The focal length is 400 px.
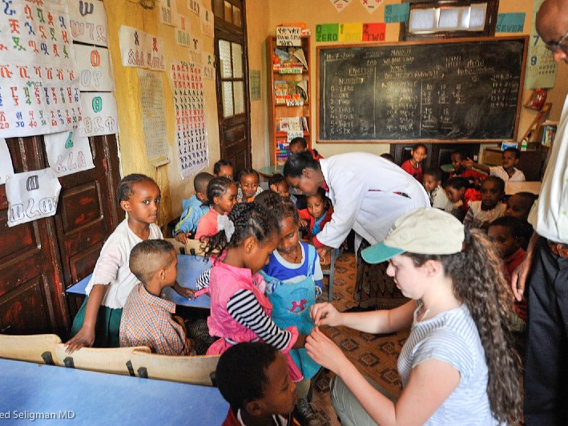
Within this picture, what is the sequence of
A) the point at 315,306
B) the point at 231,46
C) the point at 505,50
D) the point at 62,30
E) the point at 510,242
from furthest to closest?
the point at 505,50 → the point at 231,46 → the point at 510,242 → the point at 62,30 → the point at 315,306

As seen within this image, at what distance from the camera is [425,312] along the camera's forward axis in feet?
3.84

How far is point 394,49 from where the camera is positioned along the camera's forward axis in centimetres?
553

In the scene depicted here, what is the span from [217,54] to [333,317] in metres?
3.41

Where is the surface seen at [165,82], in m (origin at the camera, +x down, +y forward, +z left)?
(-1.01, 3.06, 0.92)

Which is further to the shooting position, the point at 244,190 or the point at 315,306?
the point at 244,190

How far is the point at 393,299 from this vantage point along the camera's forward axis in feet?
9.18

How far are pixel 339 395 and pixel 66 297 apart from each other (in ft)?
5.21

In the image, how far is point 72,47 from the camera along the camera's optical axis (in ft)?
6.90

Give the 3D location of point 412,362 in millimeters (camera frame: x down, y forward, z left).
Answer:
(419, 1132, -361)

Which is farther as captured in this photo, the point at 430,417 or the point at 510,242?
the point at 510,242

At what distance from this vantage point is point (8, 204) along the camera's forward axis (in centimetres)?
178

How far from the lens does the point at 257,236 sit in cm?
152

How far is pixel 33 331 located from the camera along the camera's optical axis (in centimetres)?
197

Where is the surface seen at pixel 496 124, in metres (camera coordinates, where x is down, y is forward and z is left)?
(-1.22, 5.58, -2.91)

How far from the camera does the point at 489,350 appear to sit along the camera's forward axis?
110cm

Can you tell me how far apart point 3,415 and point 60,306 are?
3.22ft

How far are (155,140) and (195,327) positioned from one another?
150cm

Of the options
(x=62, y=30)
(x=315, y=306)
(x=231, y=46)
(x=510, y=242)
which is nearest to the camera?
(x=315, y=306)

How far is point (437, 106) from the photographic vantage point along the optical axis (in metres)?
5.63

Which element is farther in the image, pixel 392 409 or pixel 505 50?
pixel 505 50

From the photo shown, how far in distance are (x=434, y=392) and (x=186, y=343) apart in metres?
1.06

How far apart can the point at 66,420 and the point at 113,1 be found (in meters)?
2.31
